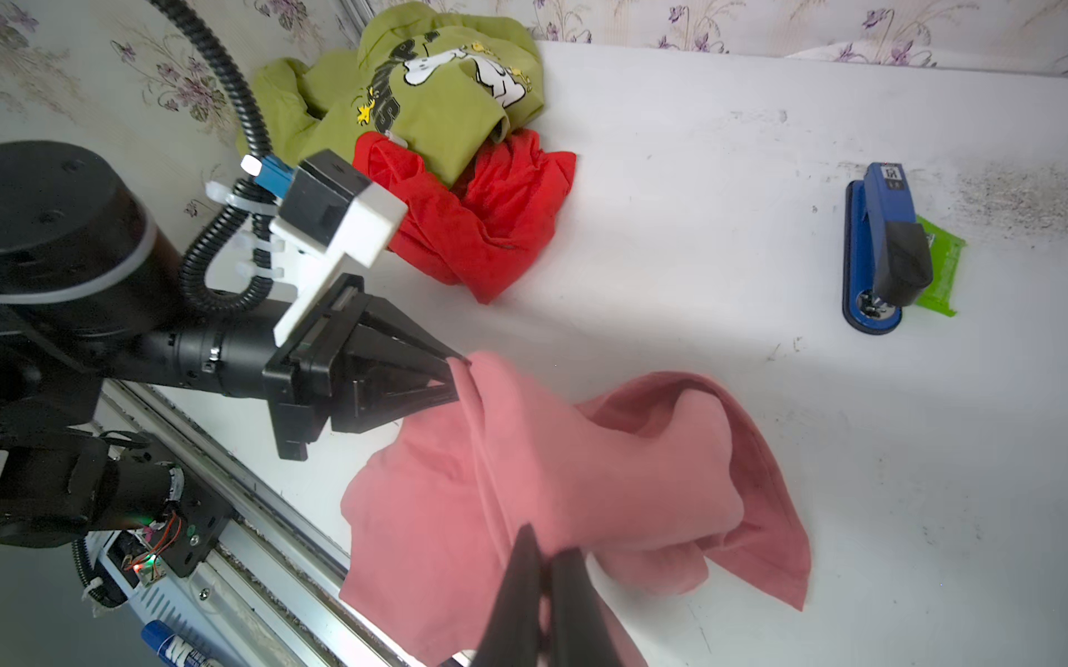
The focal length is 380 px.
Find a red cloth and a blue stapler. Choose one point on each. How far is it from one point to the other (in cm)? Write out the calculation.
Red cloth: at (473, 237), depth ≈ 38.7 cm
Blue stapler: at (888, 276), depth ≈ 29.2 cm
Offset across the image ≈ 34.4 cm
Depth offset = 38.7 − 29.2 = 9.5 cm
Straight-line distance = √(offset across the image² + depth offset²) = √(34.4² + 9.5²) = 35.7 cm
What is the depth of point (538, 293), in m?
0.423
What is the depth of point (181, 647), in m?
0.343
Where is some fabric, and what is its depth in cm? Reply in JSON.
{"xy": [439, 79], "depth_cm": 41.3}
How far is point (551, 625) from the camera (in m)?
0.060
